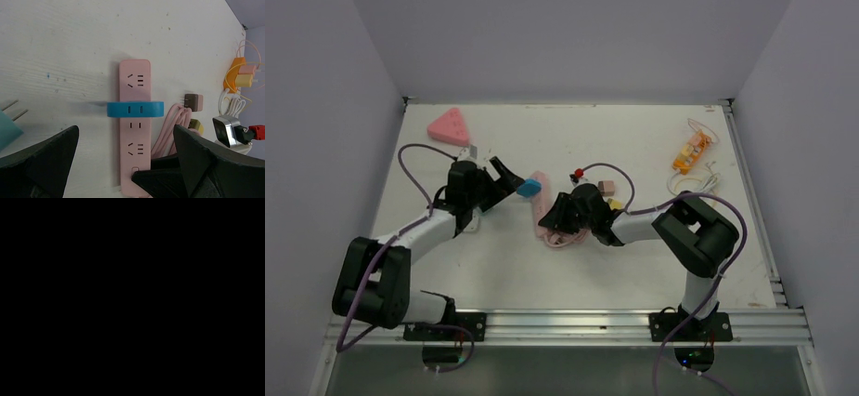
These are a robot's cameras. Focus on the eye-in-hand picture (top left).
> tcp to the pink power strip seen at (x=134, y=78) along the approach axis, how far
0.089 meters
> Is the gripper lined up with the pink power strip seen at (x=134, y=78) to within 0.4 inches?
no
